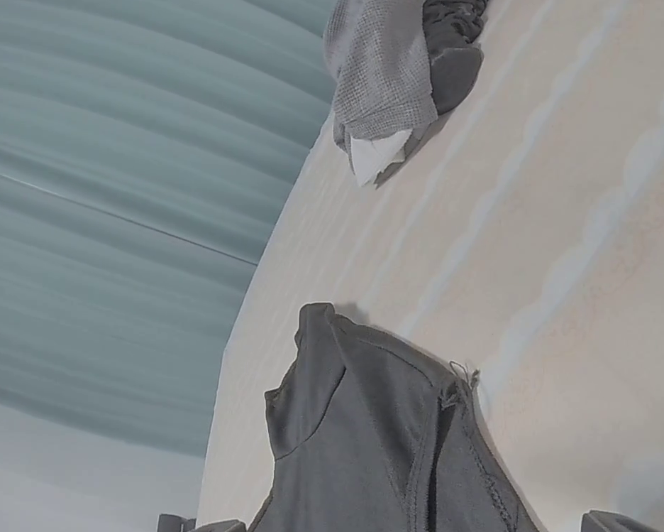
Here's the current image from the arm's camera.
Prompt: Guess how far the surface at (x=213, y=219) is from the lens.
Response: 1.716 m.

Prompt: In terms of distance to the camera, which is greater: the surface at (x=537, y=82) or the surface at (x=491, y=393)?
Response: The surface at (x=537, y=82).

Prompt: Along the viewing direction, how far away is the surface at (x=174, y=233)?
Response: 1.732 m.

